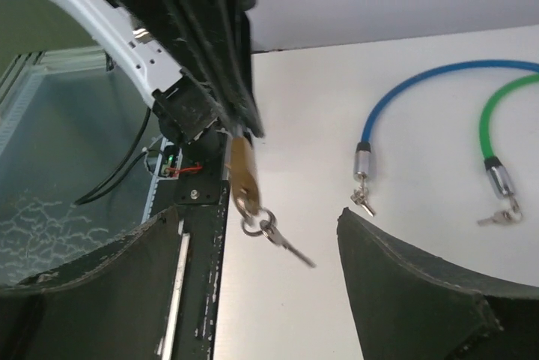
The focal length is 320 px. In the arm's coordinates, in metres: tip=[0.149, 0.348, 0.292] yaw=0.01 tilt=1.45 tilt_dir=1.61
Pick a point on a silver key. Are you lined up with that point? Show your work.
Silver key: at (277, 236)
Spot straight below the gripper: (257, 216)
Offset right in the image ≈ -0.027 m, after correcting for the viewing angle (in raw pixels, the point is right of the landing spot)
Offset up in the image ≈ 0.103 m, after correcting for the viewing angle (in raw pixels, the point is below the landing spot)
Image right, in the arm's axes = (cos(yaw), sin(yaw)) = (cos(0.01), sin(0.01)) = (1.000, 0.010)
Image up, in the arm's axes = (-sin(yaw), cos(yaw)) = (-0.010, 1.000)
Move = offset right × image right + offset up × image up = -0.027 × (1.000, 0.010) + 0.103 × (-0.010, 1.000) = (-0.028, 0.103) m
Goal = tip + move = (0.149, 0.348) + (-0.028, 0.103) = (0.121, 0.451) m
Distance to move = √((-0.028)² + 0.103²) = 0.107 m
Lined up (within 0.02 m)? 0.107 ≥ 0.02, so no
